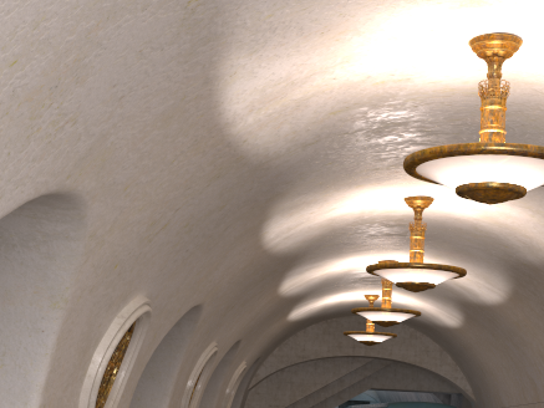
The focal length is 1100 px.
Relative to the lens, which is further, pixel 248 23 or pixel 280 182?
pixel 280 182

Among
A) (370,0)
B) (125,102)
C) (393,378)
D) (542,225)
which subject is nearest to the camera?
(125,102)

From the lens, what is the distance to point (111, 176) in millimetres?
5844

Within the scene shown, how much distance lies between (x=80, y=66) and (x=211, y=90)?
1460mm

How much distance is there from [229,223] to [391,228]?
13.7ft

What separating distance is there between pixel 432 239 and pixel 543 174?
24.9 ft

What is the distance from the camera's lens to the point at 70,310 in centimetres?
674

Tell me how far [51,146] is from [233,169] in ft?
9.63

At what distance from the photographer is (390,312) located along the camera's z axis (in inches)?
606

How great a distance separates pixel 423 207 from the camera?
11.1m

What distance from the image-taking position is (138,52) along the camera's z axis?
4.78 m

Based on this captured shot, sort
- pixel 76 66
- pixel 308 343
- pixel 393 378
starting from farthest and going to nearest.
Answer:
pixel 393 378 → pixel 308 343 → pixel 76 66

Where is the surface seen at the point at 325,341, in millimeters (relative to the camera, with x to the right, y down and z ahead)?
(1232, 3167, 25241)

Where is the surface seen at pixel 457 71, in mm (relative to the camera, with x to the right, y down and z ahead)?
(1170, -832, 7015)

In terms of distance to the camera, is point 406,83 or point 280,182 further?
point 280,182

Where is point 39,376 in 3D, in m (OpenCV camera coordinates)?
(-1.43, 1.06, 6.77)

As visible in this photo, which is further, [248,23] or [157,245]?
[157,245]

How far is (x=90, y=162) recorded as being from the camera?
5421 millimetres

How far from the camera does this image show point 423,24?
240 inches

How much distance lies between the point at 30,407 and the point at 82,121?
2.55 meters

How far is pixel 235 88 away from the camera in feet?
20.0

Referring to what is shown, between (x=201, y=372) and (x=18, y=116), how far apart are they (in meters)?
10.7

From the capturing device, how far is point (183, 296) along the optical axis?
402 inches
